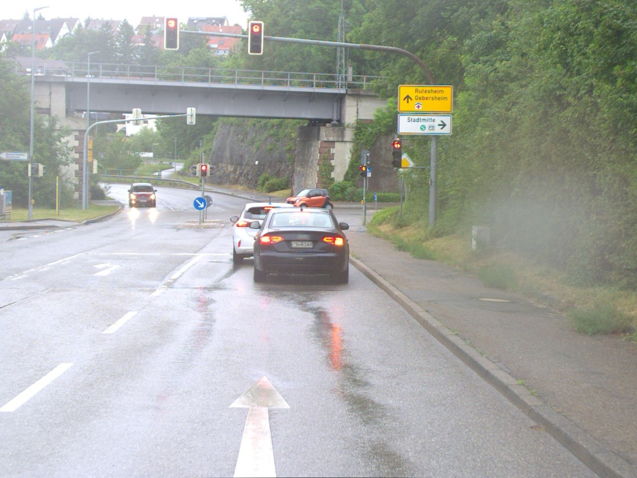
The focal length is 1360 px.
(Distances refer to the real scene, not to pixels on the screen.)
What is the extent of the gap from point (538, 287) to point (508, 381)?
1100 cm

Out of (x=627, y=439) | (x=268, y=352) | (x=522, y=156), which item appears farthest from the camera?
(x=522, y=156)

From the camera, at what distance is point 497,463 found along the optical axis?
8269 mm

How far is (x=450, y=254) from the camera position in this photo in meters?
33.6

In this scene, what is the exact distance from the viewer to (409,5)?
171 feet

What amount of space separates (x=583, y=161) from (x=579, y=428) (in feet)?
49.0

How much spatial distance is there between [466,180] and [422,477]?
31.8 metres

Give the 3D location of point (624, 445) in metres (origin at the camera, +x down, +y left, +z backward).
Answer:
(1.26, -1.88, -8.39)

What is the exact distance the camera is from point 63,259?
3241 cm

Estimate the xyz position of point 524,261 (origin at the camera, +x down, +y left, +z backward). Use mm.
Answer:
(465, -4190, -27826)

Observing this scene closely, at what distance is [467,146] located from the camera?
43.0m

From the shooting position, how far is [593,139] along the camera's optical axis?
22556 millimetres

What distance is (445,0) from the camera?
5198 cm

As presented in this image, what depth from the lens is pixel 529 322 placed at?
17.1m

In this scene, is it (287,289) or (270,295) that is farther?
(287,289)

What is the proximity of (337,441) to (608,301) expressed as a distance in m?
10.7

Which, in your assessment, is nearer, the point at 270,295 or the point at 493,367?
the point at 493,367

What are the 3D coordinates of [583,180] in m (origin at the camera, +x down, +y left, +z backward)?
(-0.99, -4.50, -23.20)

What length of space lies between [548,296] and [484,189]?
1499 centimetres

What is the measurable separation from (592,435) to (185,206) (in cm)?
5194

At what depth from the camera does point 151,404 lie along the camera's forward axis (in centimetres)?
1044

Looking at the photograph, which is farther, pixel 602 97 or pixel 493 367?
pixel 602 97

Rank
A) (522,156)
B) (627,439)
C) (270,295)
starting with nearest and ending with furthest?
(627,439) → (270,295) → (522,156)
